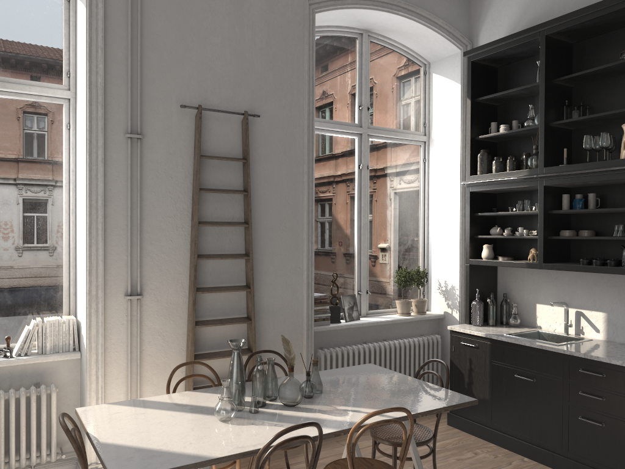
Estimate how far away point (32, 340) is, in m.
3.88
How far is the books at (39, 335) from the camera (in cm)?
395.9
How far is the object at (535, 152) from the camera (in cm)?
466.5
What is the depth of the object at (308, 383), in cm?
344.1
